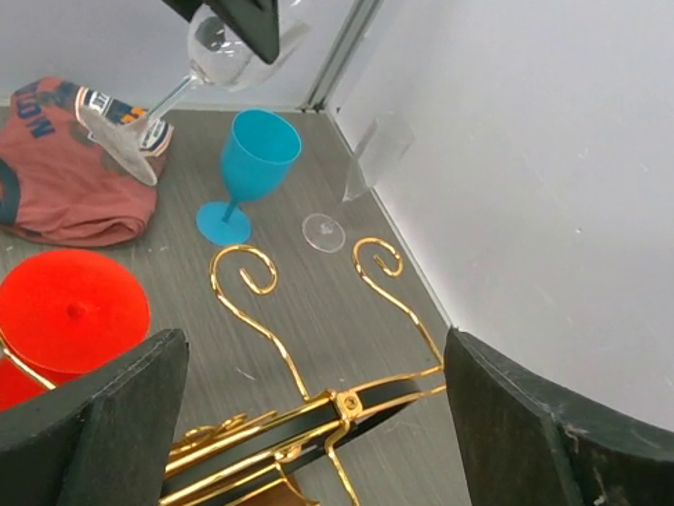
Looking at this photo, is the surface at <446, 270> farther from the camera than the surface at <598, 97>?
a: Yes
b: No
a
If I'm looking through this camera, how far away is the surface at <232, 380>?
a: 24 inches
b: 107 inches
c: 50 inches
a
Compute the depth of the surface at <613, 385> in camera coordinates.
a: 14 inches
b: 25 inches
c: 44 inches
b
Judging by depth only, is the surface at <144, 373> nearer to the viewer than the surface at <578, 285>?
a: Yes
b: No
a
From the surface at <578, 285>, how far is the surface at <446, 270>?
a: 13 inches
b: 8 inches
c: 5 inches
b
